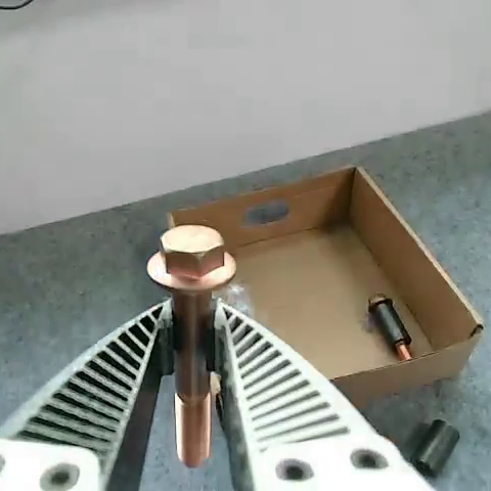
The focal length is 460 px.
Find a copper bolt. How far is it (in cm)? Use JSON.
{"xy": [193, 265], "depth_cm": 10.9}
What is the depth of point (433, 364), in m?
0.312
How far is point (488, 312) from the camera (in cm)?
37.8
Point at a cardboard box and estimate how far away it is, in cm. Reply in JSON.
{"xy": [318, 244], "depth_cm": 45.6}
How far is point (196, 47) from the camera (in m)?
0.436
